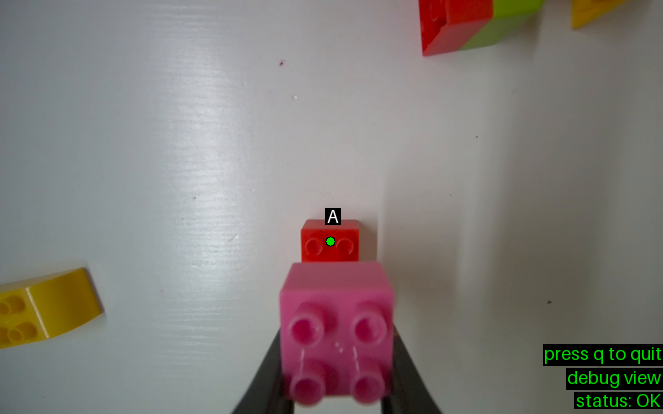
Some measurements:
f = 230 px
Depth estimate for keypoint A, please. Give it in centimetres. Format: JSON {"estimate_cm": 12.0}
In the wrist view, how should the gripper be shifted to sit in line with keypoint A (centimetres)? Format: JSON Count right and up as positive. {"right_cm": -0.3, "up_cm": 1.9}
